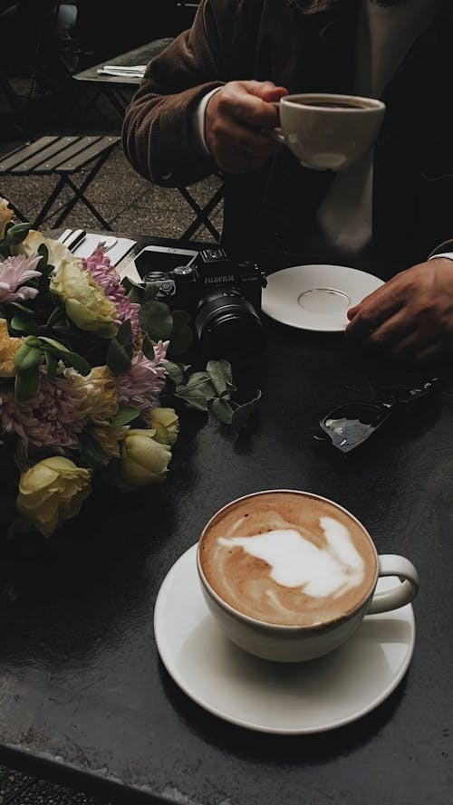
### If you measured the sunglasses lens at (352,424) with a tape, what would you get along its longest side (cm)?
5.1

### If you measured the black camera at (214,298) with a tape, what would you get along its longest side (cm)?
13.0

### Planning a pinch grasp on the white ceramic cup at (309,635): how wide is it (cm)?
9.5

### Tell me the width of the cappuccino cup at (294,574) in the real world. Use cm.
9.9

### dist the sunglasses lens at (352,424) to the black camera at (214,298) (cm)?
18.0

